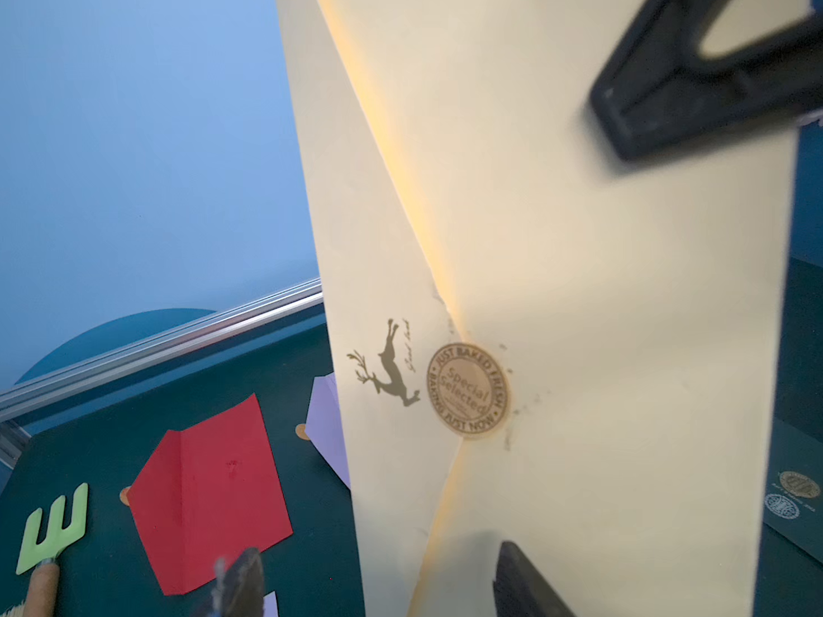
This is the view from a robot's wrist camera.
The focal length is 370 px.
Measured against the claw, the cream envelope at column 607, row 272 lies right.
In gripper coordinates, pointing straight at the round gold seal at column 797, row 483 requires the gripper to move down.
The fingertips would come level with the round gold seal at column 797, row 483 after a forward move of 17 centimeters.
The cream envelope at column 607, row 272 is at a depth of 8 centimeters.
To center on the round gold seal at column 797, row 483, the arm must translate right.
